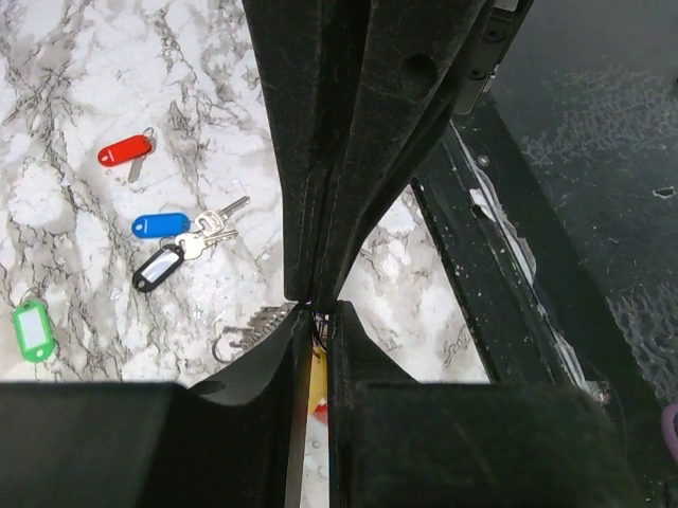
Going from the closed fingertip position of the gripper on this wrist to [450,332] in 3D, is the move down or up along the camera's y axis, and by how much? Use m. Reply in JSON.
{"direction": "down", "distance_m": 0.043}

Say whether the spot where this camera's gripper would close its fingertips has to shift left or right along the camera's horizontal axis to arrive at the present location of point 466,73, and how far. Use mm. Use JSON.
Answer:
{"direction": "right", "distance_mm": 41}

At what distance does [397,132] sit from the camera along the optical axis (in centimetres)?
9.1

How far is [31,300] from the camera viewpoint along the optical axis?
0.323 m

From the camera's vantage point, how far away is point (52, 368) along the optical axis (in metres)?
0.304

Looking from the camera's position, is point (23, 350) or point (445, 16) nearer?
point (445, 16)

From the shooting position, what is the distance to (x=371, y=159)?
97 mm

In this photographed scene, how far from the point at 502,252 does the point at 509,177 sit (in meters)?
0.086

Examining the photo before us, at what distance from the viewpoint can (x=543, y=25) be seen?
1.734 ft

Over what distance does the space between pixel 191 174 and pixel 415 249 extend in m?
0.219

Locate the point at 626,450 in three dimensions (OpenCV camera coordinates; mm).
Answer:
(220, 148, 318)

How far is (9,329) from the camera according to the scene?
0.312 m

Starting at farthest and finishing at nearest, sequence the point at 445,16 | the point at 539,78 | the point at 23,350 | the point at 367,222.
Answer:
the point at 539,78 → the point at 23,350 → the point at 367,222 → the point at 445,16

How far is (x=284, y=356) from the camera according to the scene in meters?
0.093

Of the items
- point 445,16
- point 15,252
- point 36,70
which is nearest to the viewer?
point 445,16

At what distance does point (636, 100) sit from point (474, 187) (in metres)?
0.259

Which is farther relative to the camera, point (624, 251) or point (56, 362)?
point (624, 251)

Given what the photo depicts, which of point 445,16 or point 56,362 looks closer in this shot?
point 445,16

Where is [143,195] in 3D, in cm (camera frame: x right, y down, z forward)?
(-17.9, -5.8, 37.1)

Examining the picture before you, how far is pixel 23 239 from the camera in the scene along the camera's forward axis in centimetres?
34.3

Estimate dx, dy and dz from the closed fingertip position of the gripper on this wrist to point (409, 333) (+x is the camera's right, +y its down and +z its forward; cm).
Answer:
(6.2, 4.3, 19.4)

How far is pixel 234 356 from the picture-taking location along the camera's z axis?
1.054ft

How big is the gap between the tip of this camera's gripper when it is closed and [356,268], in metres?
0.215

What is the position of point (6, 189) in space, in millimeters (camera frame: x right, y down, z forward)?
(-295, -61, 360)

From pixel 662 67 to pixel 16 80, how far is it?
0.739m

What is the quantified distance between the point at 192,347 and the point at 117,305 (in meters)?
0.071

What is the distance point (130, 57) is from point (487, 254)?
0.421 meters
